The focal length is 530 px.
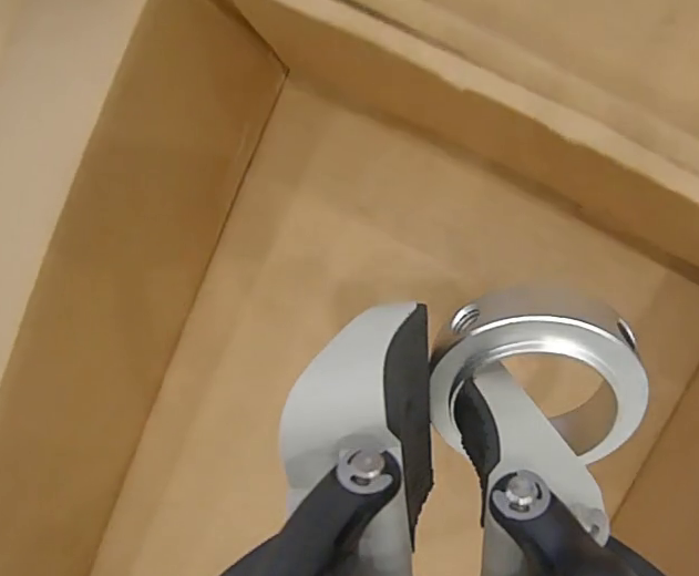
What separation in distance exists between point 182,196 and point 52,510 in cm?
13.8

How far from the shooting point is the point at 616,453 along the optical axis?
0.658 feet

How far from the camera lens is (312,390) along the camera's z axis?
104 millimetres

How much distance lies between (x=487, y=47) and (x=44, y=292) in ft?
0.517

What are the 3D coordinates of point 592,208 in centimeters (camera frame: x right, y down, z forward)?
(9.2, -3.1, 19.4)

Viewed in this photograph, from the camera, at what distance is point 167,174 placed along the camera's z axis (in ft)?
0.678

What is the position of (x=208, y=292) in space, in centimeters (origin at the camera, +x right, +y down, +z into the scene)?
(-5.9, 0.3, 24.1)

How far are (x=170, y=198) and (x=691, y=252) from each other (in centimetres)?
19.1

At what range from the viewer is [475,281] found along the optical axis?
213mm

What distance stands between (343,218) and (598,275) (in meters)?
0.106

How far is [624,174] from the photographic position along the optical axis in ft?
0.486

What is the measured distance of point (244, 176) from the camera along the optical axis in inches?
9.26

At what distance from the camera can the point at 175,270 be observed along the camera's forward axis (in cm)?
22.8

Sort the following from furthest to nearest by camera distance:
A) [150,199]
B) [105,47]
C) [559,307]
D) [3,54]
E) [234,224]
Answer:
1. [3,54]
2. [234,224]
3. [150,199]
4. [105,47]
5. [559,307]

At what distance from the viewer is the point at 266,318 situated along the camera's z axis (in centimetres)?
23.5

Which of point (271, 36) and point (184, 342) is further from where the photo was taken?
point (184, 342)

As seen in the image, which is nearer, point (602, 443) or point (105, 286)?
point (602, 443)

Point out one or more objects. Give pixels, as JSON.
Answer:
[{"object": "shiny ring", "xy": [542, 342]}]
